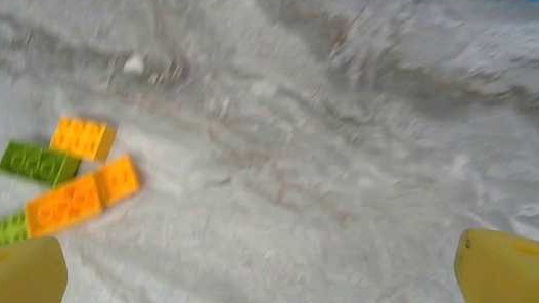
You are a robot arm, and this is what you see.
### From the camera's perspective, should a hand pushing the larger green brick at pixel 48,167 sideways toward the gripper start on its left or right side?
left

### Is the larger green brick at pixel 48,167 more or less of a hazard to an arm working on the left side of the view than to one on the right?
more

